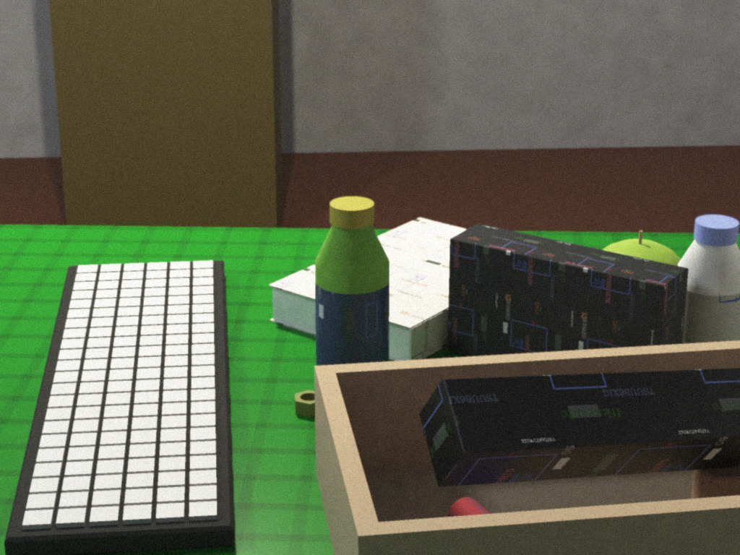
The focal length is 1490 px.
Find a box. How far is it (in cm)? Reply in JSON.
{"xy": [556, 296], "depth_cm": 105.1}
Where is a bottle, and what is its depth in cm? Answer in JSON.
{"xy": [712, 282], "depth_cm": 103.9}
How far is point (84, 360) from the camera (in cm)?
107.0
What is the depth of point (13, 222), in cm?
325.7
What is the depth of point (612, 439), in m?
0.817
